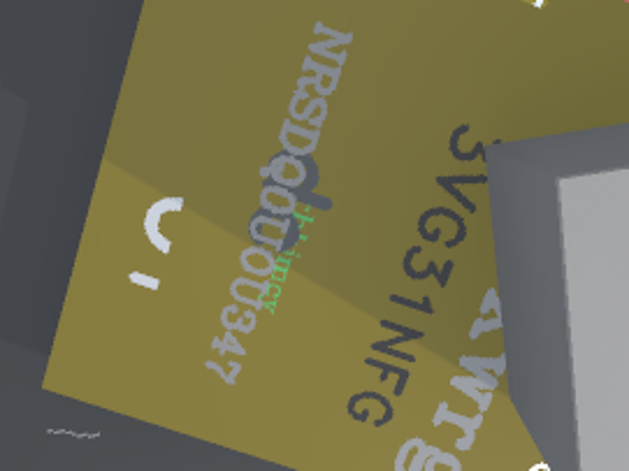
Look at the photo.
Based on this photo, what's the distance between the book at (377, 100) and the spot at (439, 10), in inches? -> About 0.7 in.
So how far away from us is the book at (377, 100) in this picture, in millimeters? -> About 144 mm.
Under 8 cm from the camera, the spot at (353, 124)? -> No.
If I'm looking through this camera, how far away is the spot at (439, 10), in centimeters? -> About 14.1 cm.
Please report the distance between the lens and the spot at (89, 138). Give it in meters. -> About 0.155 m.
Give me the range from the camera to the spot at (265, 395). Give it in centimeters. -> About 15.4 cm.
